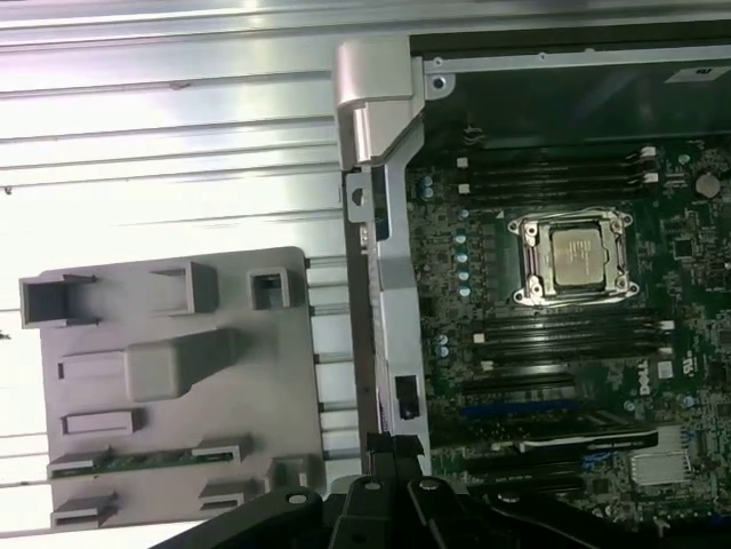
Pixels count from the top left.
Question: What is the direct line distance between pixel (601, 259) and the grey holder plate located at (115, 332)?
Answer: The straight-line distance between pixel (601, 259) and the grey holder plate located at (115, 332) is 15.4 in.

Question: Nearer to camera: pixel (441, 84), or pixel (524, 378)?
Answer: In the comparison between pixel (441, 84) and pixel (524, 378), the closer to the camera is pixel (441, 84).

Question: Checking: how far is pixel (222, 476) from my camera right now?
Answer: The distance from the camera to pixel (222, 476) is 14.1 in.

Question: please estimate depth for the grey holder plate located at (115, 332)
Answer: The grey holder plate located at (115, 332) sits 14.2 in from the camera.

Question: If I'm looking through this camera, how far away is pixel (85, 176)?
Answer: Measured from the camera, pixel (85, 176) is 14.7 in away.

